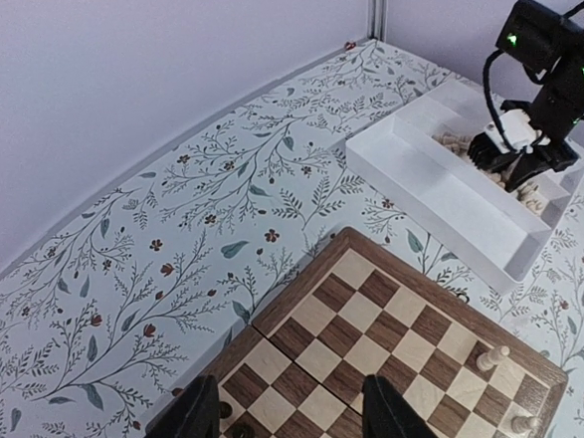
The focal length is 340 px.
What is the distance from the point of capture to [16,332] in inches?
12.79

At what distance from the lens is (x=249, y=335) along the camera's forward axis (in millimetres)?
291

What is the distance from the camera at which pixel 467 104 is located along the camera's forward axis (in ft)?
1.611

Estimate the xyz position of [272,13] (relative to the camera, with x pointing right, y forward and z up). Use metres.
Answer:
(-0.033, 0.502, 0.347)

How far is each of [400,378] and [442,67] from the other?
579 millimetres

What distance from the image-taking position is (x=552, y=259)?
327mm

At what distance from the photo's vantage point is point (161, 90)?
45.4cm

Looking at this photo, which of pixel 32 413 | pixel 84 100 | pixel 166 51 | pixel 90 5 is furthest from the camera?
pixel 166 51

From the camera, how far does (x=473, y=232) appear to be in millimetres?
360

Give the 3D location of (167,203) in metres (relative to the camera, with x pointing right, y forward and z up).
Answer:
(-0.163, 0.426, 0.020)

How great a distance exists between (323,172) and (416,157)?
12.9 cm

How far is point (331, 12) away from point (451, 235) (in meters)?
0.504

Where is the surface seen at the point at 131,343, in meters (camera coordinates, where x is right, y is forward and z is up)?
(-0.170, 0.317, -0.133)

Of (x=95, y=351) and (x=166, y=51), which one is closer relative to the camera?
(x=95, y=351)

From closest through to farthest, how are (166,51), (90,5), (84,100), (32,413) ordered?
(32,413), (90,5), (84,100), (166,51)

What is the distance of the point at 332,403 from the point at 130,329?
0.224m

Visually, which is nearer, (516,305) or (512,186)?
(516,305)

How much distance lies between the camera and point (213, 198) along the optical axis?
1.392ft

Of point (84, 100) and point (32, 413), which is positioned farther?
point (84, 100)

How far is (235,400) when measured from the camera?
0.844 ft

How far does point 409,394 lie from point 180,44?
0.510m

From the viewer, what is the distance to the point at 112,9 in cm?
33.0

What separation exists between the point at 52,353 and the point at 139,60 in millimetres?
395
